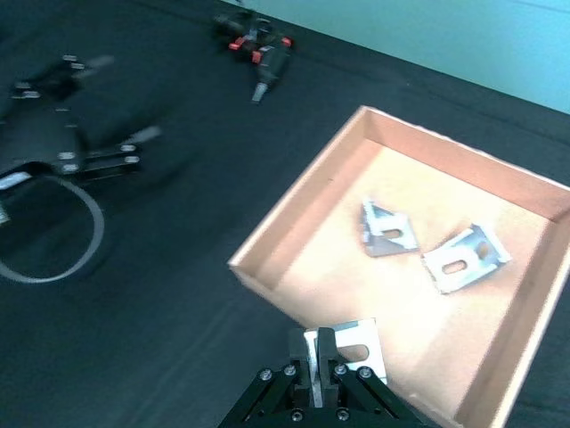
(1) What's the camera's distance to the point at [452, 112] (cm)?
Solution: Roughly 37.5 cm.
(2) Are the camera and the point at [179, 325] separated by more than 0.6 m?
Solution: No.
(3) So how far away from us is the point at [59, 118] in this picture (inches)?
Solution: 10.2 in, roughly.
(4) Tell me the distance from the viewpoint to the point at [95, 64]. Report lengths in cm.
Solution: Estimated at 28.4 cm.
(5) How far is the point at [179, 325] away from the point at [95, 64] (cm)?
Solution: The distance is about 22.5 cm.
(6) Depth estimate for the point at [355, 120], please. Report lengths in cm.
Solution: That's 33.1 cm.
